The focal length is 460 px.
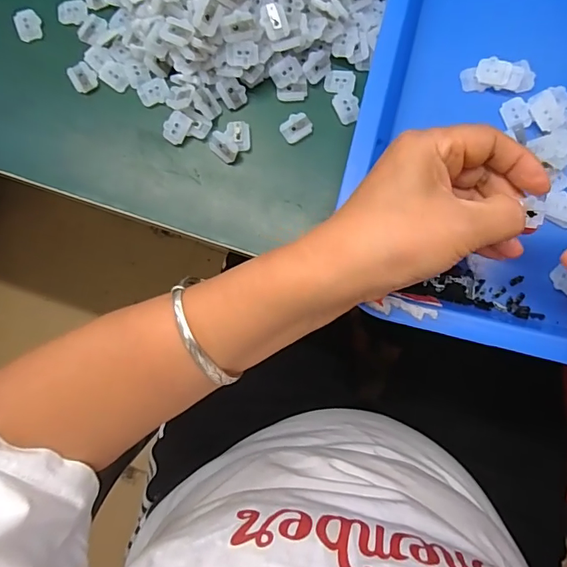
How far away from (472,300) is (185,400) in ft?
0.615

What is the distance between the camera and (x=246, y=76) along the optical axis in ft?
1.018

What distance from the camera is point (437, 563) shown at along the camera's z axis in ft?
0.889

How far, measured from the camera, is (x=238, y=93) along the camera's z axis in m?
0.316

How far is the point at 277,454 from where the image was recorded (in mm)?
400

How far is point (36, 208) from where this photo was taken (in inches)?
47.26

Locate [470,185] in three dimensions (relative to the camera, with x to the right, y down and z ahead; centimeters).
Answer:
(10.6, -5.6, 24.7)

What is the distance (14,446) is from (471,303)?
0.271m

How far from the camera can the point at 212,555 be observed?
0.257 metres

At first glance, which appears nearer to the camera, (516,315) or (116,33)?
(516,315)

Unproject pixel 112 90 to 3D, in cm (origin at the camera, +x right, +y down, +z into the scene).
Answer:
(-12.4, -14.2, 33.1)

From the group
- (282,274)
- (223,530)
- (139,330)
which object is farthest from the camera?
(223,530)

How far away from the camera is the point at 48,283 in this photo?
1.327 meters

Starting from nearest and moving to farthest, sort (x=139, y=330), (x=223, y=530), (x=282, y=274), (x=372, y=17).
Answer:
(x=282, y=274) < (x=139, y=330) < (x=223, y=530) < (x=372, y=17)

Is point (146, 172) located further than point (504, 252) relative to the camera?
Yes

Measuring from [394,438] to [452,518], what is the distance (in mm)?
102

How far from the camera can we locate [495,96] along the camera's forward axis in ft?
0.981

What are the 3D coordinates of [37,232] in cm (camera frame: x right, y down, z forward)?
(-64.2, -14.0, 123.3)

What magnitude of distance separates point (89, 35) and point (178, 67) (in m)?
0.083

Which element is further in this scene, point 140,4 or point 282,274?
point 140,4

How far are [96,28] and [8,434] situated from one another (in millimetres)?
280

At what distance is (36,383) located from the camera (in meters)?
0.244

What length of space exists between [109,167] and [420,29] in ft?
0.804
